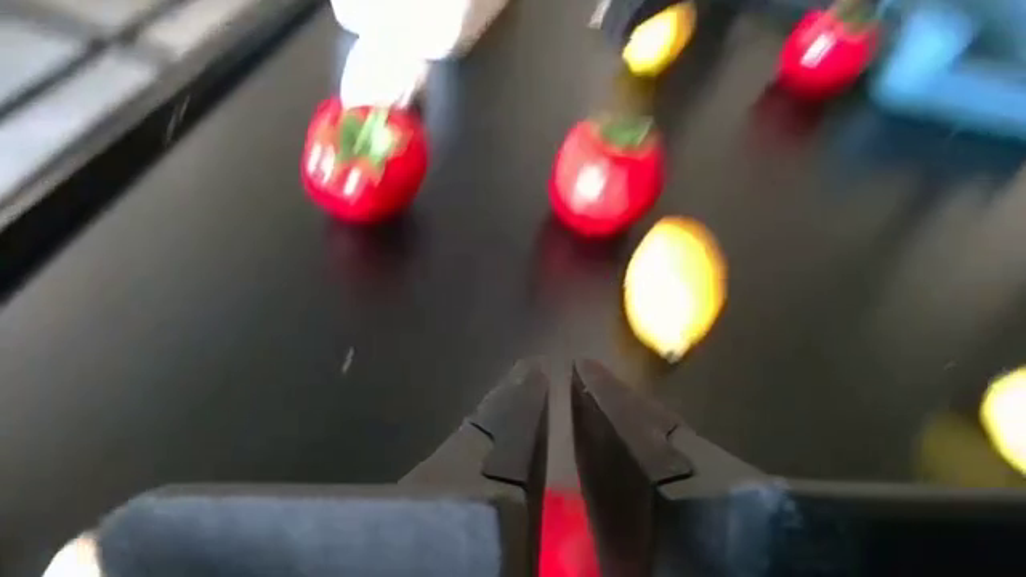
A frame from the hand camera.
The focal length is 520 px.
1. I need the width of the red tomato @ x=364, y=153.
6.6 cm, roughly.
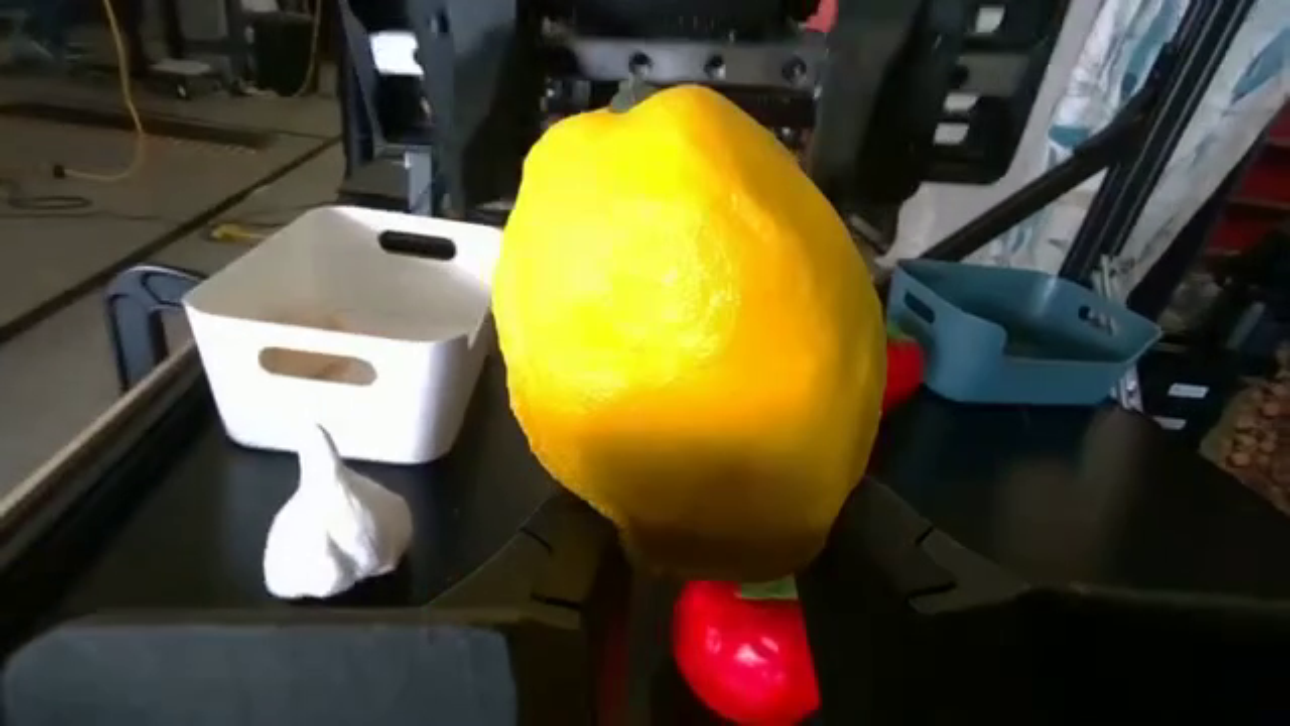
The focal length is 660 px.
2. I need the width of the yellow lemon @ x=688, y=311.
4.4 cm, roughly.
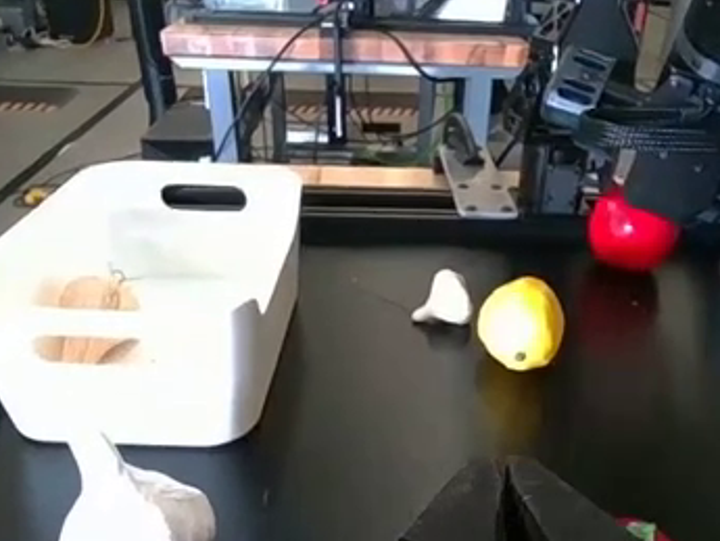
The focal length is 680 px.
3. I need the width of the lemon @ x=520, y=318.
5.3 cm, roughly.
